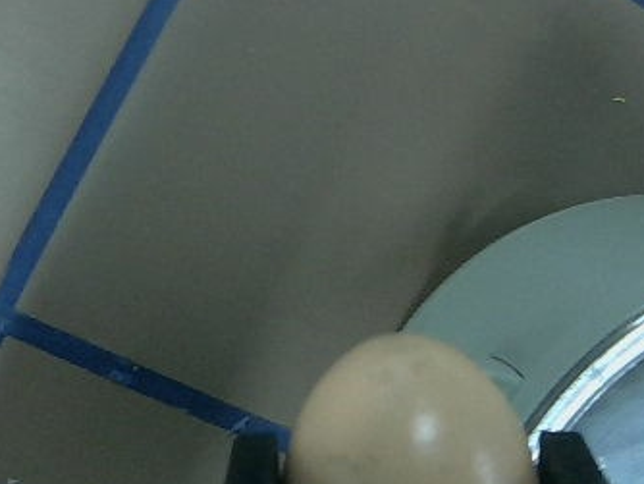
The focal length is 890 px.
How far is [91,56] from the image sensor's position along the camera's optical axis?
336 millimetres

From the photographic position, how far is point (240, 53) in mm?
346

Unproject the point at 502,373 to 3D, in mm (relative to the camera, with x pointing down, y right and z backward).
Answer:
(38, 53, -264)

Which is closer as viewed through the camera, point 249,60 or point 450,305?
point 450,305

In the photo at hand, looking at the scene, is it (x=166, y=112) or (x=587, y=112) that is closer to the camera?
(x=166, y=112)

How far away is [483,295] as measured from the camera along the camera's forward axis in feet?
1.009

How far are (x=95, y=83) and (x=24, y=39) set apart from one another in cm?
3.0

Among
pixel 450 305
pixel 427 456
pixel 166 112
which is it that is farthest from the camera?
pixel 166 112

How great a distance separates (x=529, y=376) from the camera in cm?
25.4

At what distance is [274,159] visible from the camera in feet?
1.164

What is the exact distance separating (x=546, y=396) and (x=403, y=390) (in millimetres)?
115

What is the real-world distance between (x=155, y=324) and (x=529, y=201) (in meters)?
0.163

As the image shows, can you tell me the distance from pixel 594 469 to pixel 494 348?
5.25 inches

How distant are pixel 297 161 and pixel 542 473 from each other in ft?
0.725

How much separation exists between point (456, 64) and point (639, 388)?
14.7cm

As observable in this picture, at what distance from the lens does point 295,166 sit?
357mm

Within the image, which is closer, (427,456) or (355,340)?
(427,456)

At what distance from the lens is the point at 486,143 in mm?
370

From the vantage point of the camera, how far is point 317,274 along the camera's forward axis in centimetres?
36.5

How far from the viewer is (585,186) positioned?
0.381 m

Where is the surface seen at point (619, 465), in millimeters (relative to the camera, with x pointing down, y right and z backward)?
(87, 116, -354)

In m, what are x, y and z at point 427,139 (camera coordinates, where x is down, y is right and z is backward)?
(-0.042, 0.043, -0.365)

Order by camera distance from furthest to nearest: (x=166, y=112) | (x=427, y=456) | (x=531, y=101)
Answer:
1. (x=531, y=101)
2. (x=166, y=112)
3. (x=427, y=456)
